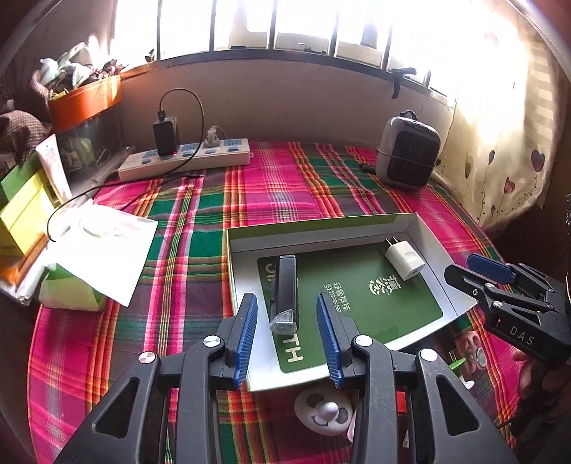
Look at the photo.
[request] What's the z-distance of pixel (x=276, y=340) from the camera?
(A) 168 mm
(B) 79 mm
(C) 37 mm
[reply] A
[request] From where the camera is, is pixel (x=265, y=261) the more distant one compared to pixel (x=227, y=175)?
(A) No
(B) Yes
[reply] A
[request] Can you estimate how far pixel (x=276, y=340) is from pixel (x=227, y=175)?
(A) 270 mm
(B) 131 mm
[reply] A
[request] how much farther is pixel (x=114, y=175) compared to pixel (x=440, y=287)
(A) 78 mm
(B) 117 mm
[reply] B
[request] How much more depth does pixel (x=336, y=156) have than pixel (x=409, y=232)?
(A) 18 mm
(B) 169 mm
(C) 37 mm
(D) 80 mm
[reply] B
